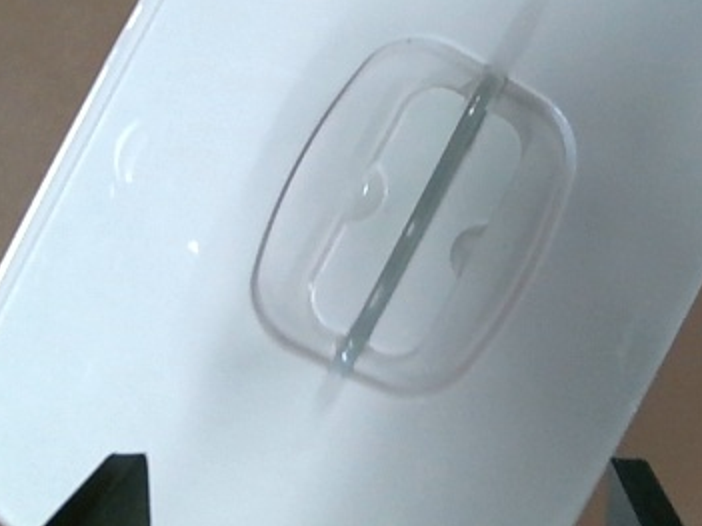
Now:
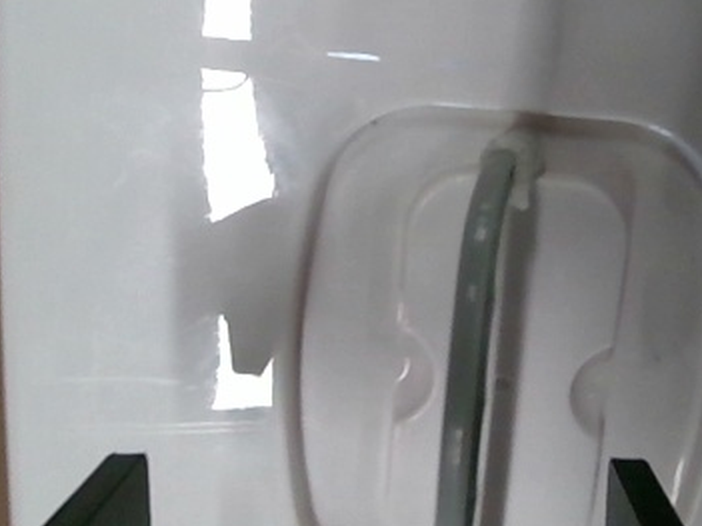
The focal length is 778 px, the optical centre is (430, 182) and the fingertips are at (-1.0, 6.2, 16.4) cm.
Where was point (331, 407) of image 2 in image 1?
[307, 194]
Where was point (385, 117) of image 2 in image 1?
[419, 39]
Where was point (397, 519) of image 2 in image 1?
[318, 287]
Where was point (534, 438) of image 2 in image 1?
[422, 263]
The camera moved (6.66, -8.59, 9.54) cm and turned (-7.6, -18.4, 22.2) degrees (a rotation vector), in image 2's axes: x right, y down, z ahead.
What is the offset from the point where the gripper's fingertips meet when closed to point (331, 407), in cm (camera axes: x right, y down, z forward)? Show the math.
In image 1: (307, 194)
Lens distortion: small
Without the rotation = (307, 194) rotated by (7.6, 18.4, -22.2) degrees = (547, 90)
Disparity in y = 90 - 407 = -317 px
Pixels from centre = 90 - 182 = -92 px
Depth = (focal length * move down - pixels from centre * move ahead) / disparity = (778 * (-8.59) - (-92) * 9.54) / (-317) = (-6683.02 - (-877.68)) / (-317) = -5805.34 / (-317) = 18.3 cm
Right of the camera = (x - centre x) * depth / focal length = (331 - 430) * 18.3 / 778 = -2.3 cm
Down from the camera = (y - centre y) * depth / focal length = (407 - 182) * 18.3 / 778 = 5.3 cm
Offset = (right, down, depth) - fingertips = (-2.3, 5.3, 18.3) - (-1.0, 6.2, 16.4) = (-1.3, -0.9, 1.9) cm
If I closed now, would that point be between the fingertips? no
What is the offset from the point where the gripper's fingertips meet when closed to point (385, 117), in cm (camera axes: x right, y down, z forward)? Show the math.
In image 1: (419, 39)
Lens distortion: small
Without the rotation = (419, 39) rotated by (7.6, 18.4, -22.2) degrees = (595, -111)
Disparity in y = -111 - 117 = -228 px
Pixels from centre = -111 - 182 = -293 px
Depth = (focal length * move down - pixels from centre * move ahead) / disparity = (778 * (-8.59) - (-293) * 9.54) / (-228) = (-6683.02 - (-2795.22)) / (-228) = -3887.8 / (-228) = 17.1 cm
Right of the camera = (x - centre x) * depth / focal length = (385 - 430) * 17.1 / 778 = -1.0 cm
Down from the camera = (y - centre y) * depth / focal length = (117 - 182) * 17.1 / 778 = -1.4 cm
Offset = (right, down, depth) - fingertips = (-1.0, -1.4, 17.1) - (-1.0, 6.2, 16.4) = (0.0, -7.6, 0.7) cm
If I closed now, would that point be between the fingertips? no
